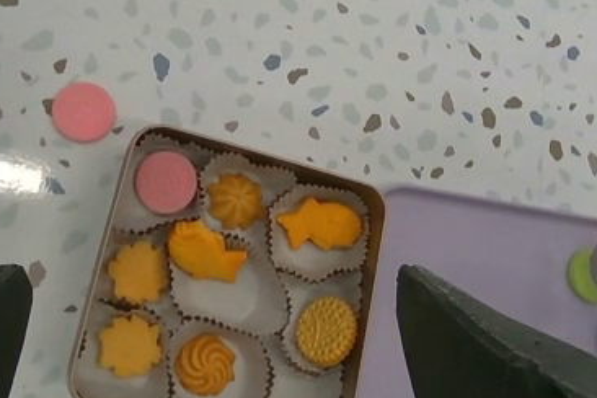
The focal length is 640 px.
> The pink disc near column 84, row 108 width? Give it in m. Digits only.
0.045
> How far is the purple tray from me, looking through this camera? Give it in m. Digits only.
0.521
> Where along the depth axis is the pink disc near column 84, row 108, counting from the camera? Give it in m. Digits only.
0.458
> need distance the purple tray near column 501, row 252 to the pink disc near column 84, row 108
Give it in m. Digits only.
0.351
